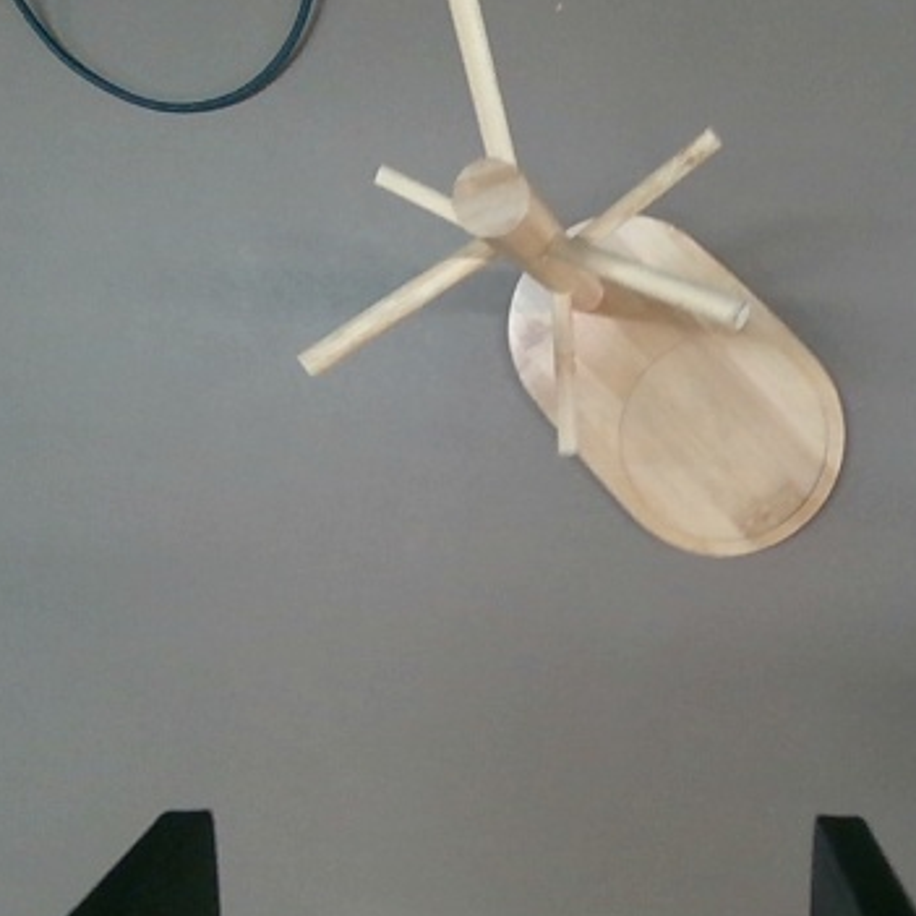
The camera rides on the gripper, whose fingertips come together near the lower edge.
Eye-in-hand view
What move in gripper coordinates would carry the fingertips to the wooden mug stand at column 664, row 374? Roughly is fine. Move 6 cm right, 9 cm up and 43 cm forward.
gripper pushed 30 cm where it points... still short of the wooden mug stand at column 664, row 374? Yep.
